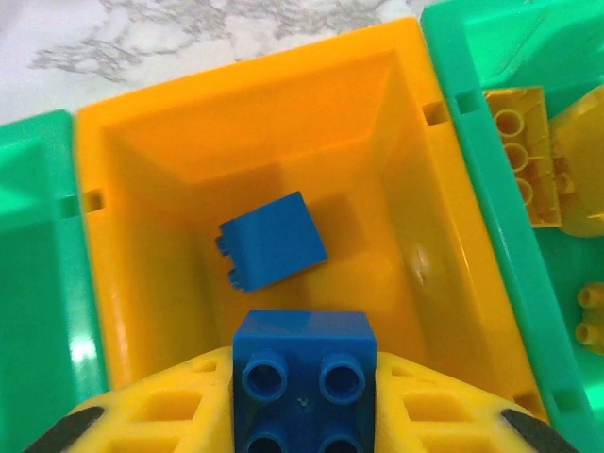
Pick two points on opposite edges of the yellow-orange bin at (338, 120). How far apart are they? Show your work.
Actual size ≈ 11.8 cm
Edge pixels: (101, 318), (479, 216)
Apparent size = sqrt((479 - 101)^2 + (318 - 216)^2) = 392 px
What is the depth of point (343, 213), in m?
0.188
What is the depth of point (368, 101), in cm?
14.6
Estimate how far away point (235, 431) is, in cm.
7.8
